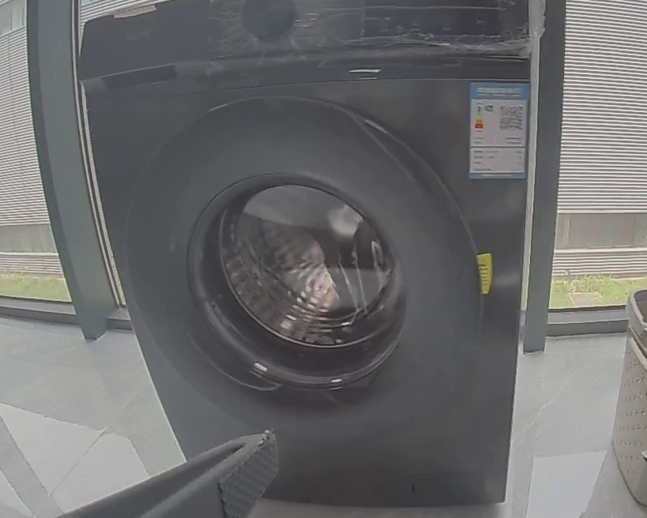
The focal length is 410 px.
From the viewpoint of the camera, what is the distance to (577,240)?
1032 mm

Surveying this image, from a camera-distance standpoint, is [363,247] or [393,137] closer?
[393,137]

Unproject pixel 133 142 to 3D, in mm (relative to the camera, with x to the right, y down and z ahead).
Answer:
(-256, -146, 535)

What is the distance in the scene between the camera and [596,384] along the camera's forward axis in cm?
85.1

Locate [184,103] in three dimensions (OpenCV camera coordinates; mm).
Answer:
(-177, -184, 493)

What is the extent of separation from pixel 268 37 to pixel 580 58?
880mm

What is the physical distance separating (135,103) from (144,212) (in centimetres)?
13.8

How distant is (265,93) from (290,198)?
0.138 meters

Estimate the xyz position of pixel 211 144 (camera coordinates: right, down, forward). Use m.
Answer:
(-0.138, -0.133, 0.494)

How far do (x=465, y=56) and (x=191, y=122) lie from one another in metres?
0.331

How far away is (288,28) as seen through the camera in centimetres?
42.3

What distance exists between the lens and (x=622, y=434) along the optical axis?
60.9 cm

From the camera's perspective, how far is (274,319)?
2.188 feet

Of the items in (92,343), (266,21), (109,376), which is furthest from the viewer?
(92,343)

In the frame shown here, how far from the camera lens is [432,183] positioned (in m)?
0.449

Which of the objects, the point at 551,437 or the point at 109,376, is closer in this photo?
the point at 551,437

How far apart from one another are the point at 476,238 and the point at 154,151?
1.387 feet

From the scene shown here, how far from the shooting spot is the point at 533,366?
98.3 centimetres

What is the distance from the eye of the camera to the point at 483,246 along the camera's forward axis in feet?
1.516

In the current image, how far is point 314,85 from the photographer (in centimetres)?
44.3

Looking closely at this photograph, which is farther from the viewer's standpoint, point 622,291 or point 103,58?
point 622,291

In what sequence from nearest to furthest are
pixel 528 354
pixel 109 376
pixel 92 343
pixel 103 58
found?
1. pixel 103 58
2. pixel 528 354
3. pixel 109 376
4. pixel 92 343

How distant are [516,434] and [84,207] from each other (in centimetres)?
146.7
